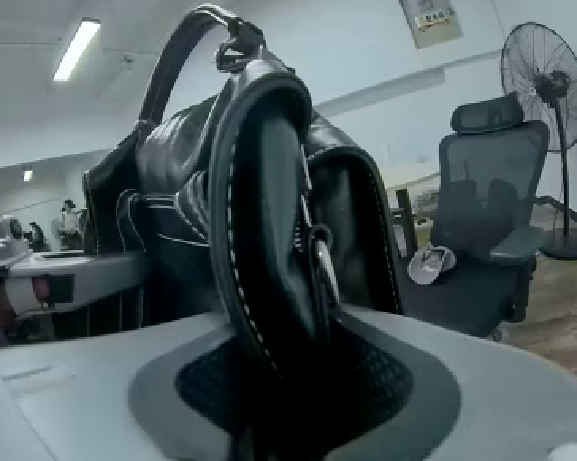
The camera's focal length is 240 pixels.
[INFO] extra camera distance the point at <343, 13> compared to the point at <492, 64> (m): 0.37
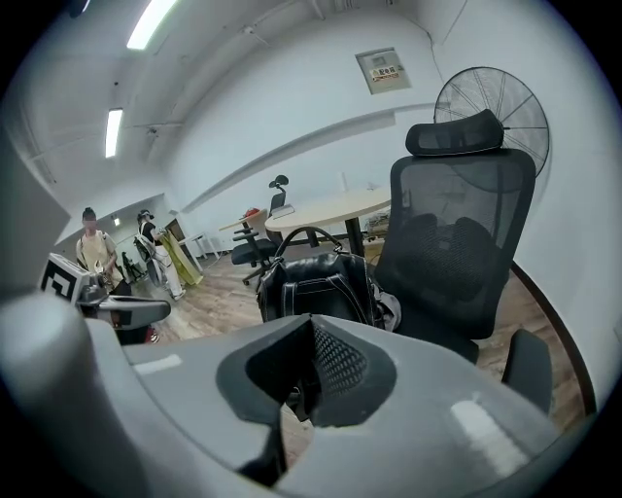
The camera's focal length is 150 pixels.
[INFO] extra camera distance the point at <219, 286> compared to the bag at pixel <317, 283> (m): 1.65
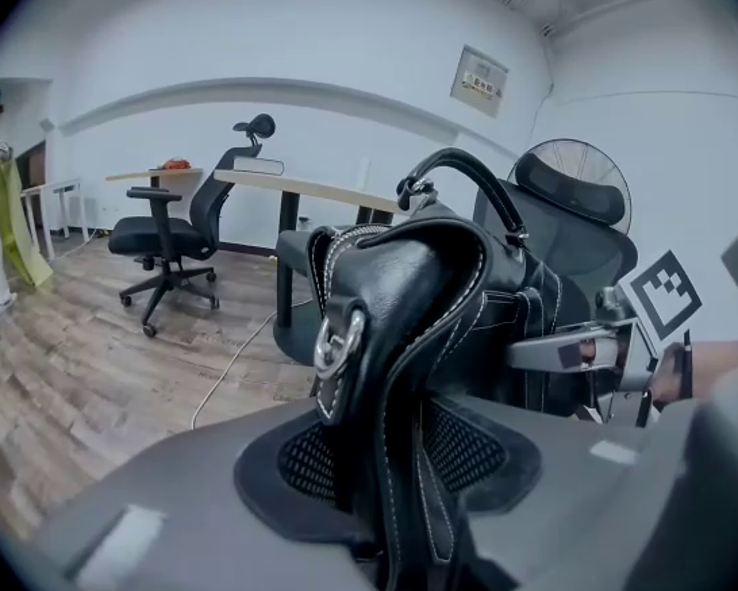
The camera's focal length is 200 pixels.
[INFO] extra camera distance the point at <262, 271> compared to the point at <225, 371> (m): 0.80
